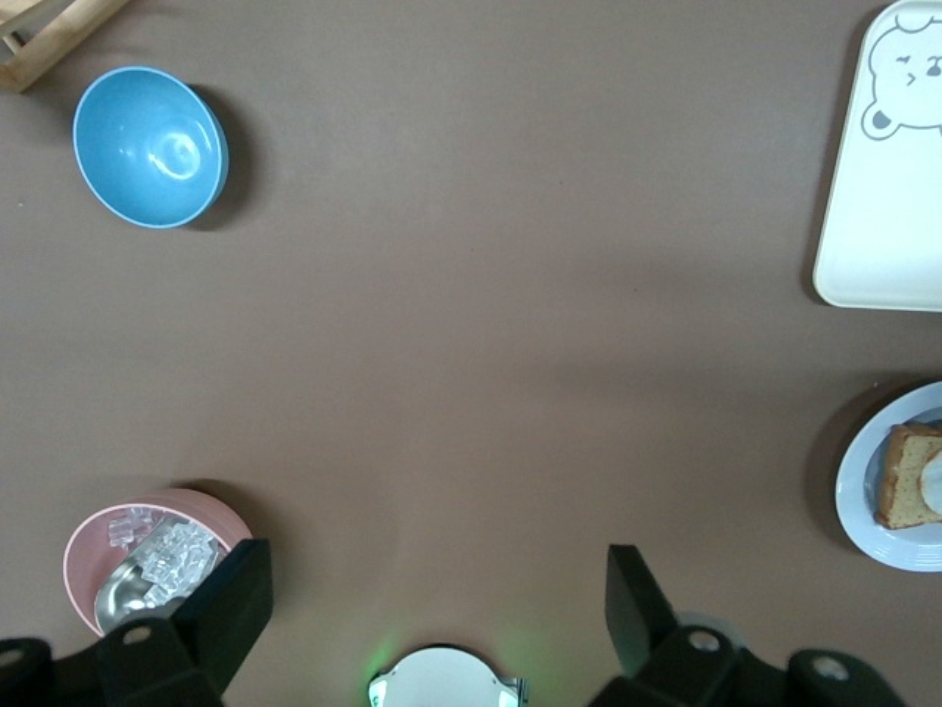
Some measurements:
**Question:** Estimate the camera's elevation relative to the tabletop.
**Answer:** 569 mm.

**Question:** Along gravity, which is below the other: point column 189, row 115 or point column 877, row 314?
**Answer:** Point column 877, row 314.

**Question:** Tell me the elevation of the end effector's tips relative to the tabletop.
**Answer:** 429 mm.

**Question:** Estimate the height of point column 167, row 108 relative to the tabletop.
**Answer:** 25 mm.

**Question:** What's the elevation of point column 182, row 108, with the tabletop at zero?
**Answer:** 27 mm.

